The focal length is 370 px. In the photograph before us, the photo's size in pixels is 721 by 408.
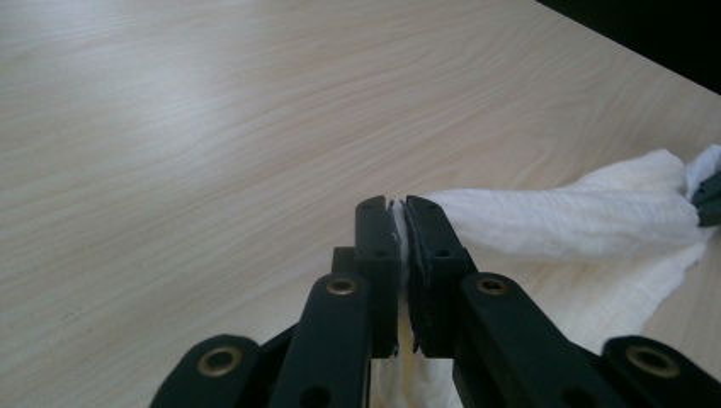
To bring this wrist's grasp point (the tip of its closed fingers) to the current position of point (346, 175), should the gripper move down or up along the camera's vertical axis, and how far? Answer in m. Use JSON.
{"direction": "up", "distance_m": 0.024}

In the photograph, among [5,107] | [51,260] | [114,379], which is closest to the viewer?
[114,379]

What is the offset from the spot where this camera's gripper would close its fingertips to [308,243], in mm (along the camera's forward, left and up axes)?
(73, 36, -12)

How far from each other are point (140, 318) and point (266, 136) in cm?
12.4

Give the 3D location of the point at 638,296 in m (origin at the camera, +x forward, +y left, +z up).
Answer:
(0.207, -0.157, -0.052)

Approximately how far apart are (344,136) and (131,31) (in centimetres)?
18.2

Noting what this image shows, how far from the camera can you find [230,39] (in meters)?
0.29

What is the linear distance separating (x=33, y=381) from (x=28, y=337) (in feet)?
0.06

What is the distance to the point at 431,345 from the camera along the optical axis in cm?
7.9

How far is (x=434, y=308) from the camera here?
0.08 m

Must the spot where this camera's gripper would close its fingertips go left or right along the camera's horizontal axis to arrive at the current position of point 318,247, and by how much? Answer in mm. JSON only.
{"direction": "left", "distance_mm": 31}

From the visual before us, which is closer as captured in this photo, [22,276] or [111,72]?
[22,276]

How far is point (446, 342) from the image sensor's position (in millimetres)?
78

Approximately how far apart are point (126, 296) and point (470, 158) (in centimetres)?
21.5

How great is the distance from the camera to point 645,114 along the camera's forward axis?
360 millimetres

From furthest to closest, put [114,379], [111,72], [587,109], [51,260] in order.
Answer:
[587,109]
[111,72]
[51,260]
[114,379]

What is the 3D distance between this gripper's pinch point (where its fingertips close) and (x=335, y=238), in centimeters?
8.2

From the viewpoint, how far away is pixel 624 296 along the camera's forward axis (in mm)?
205

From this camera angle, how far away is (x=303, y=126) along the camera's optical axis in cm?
24.3

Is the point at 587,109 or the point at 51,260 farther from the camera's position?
the point at 587,109

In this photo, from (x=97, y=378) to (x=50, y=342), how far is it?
0.94 inches

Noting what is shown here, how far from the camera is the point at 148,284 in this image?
0.16 m

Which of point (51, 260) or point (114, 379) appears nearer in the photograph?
point (114, 379)

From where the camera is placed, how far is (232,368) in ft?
0.18

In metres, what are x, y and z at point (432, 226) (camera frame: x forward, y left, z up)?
(0.090, -0.018, -0.006)

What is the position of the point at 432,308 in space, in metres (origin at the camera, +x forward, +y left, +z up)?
(0.077, -0.015, -0.022)

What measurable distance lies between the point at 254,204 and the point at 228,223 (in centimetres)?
1.7
